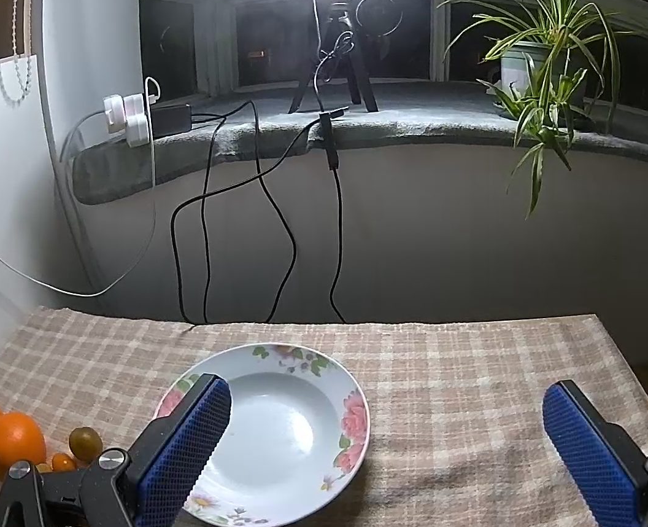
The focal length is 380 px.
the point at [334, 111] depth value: 43 cm.
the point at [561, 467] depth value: 22 cm.
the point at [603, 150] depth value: 37 cm.
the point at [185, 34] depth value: 98 cm.
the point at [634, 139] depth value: 38 cm.
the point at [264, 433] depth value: 29 cm.
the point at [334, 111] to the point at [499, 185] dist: 23 cm.
